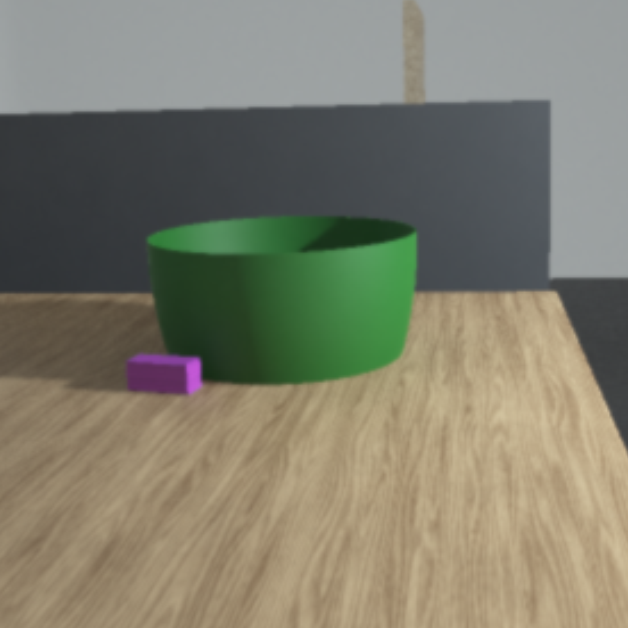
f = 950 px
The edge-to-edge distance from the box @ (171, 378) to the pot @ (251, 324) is 0.013 m.
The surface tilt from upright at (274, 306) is 5°.
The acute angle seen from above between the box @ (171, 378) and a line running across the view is 21°.
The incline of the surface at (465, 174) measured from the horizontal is 90°.
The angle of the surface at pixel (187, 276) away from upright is 2°.
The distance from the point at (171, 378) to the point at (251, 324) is 0.082 m.
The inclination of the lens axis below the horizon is 13°.
